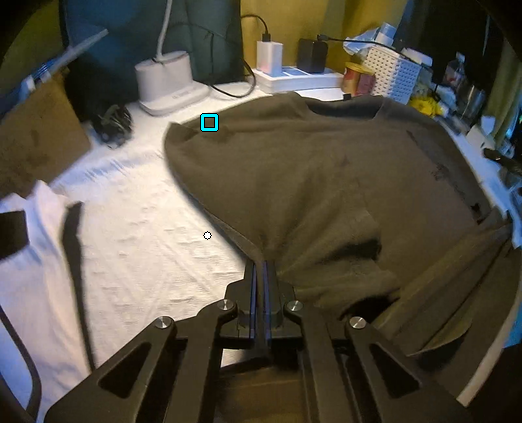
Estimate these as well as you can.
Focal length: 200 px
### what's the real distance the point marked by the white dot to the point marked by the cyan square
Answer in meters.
0.130 meters

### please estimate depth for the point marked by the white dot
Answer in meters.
0.136 meters

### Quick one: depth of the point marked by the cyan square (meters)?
0.196 meters

